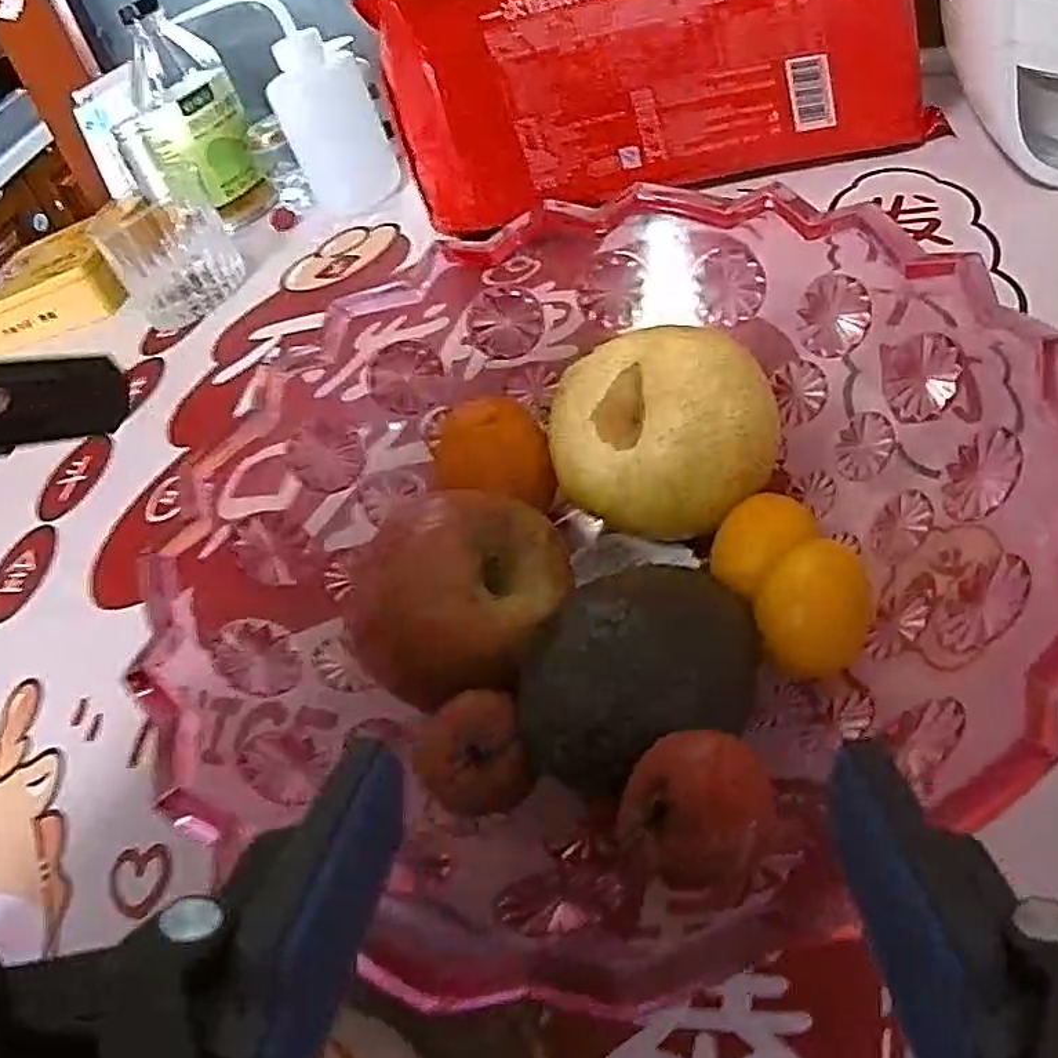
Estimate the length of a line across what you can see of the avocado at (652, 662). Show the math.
Physical span: about 6.1 cm
Opposite edges: (521, 734), (749, 610)
Span in pixels = sqrt((749 - 521)^2 + (734 - 610)^2) = 260 px
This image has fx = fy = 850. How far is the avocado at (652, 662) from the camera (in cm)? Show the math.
Distance = focal length * physical span / span in pixels = 850 * 6.1 / 260 = 19.9 cm
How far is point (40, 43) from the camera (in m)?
0.51
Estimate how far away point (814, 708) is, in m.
0.22
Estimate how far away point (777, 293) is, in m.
0.28
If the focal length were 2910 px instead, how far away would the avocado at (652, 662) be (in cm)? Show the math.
Distance = focal length * physical span / span in pixels = 2910 * 6.1 / 260 = 68.3 cm
